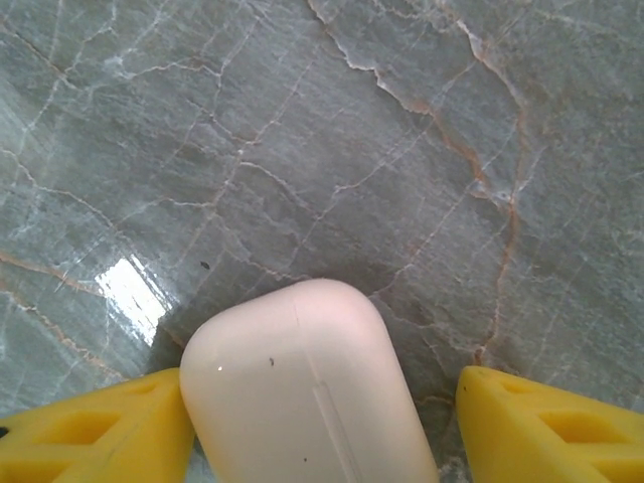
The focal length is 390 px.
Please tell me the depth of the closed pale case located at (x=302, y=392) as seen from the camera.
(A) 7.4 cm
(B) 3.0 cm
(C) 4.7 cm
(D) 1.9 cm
(A)

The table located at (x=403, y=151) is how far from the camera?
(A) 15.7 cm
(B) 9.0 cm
(B)

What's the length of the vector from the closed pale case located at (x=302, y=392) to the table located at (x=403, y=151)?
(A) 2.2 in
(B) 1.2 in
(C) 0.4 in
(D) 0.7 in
(A)

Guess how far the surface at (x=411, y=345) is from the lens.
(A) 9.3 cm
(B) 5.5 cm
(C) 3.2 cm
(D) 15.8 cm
(A)

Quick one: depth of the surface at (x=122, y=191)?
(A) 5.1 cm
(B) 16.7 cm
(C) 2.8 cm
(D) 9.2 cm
(D)

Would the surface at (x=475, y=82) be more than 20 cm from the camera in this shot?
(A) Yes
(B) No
(B)

